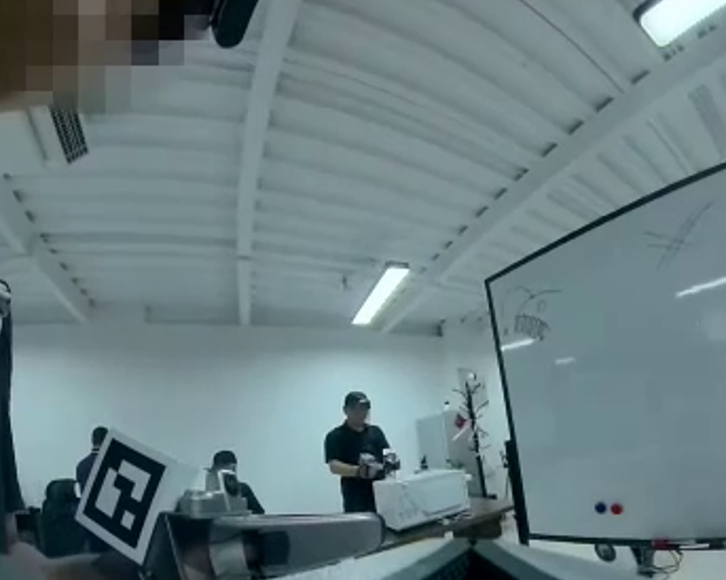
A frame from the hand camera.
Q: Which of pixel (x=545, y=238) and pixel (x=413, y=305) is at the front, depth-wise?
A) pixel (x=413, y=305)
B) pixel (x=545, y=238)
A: B
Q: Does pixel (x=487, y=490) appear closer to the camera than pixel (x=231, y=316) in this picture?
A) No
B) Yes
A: B
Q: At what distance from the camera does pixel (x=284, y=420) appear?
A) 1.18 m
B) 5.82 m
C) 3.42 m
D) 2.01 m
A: C
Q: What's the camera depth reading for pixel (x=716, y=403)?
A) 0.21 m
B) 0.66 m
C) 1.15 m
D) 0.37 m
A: D
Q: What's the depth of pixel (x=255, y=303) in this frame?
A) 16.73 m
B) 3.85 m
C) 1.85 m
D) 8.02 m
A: B
